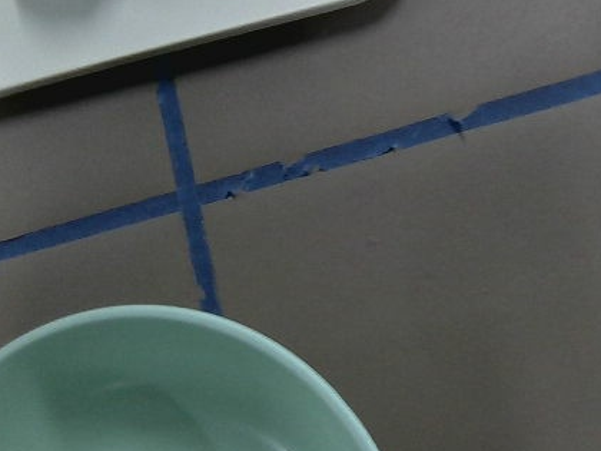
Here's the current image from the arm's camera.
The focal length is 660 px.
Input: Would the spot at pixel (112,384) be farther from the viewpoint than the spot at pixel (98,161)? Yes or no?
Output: no
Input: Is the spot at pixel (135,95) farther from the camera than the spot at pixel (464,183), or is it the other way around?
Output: spot at pixel (135,95)
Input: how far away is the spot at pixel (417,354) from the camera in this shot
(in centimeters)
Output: 27.7
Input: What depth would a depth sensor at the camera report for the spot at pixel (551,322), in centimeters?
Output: 26.3
